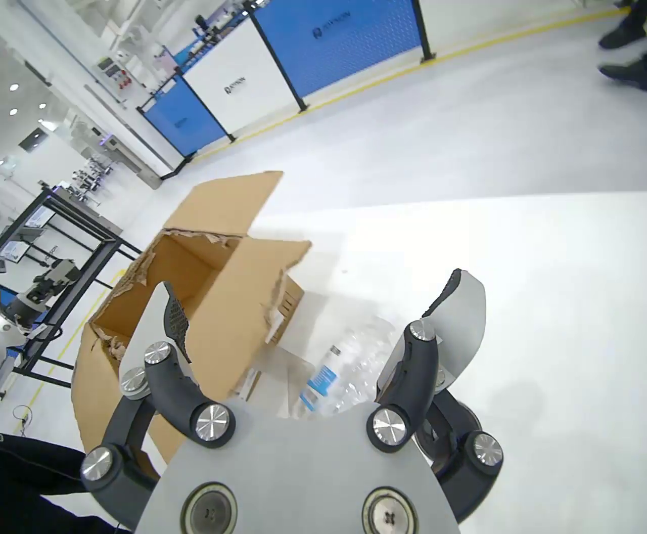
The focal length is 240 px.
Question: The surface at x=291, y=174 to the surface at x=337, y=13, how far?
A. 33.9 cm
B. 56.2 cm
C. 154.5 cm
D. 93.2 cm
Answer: C. 154.5 cm

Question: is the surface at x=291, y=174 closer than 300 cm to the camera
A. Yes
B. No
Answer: A. Yes

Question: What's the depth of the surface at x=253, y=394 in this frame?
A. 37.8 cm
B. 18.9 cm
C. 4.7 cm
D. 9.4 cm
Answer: A. 37.8 cm

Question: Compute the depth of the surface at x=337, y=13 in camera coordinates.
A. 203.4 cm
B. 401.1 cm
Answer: A. 203.4 cm

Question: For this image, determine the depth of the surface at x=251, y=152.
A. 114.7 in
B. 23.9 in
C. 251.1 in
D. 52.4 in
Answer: A. 114.7 in

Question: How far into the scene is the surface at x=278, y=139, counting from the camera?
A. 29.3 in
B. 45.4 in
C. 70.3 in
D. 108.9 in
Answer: D. 108.9 in

